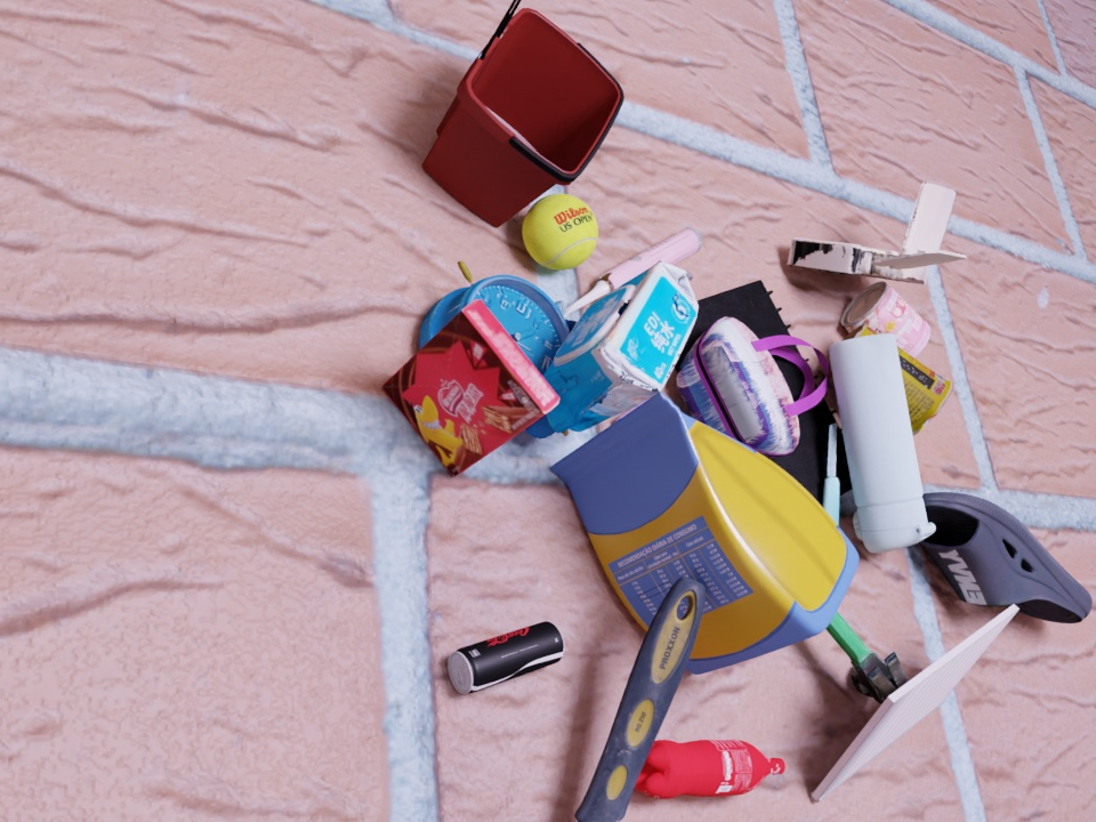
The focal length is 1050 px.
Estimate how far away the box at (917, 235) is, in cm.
110.9
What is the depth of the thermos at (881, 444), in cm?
101.2
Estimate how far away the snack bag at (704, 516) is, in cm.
80.6
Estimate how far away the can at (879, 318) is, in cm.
115.0
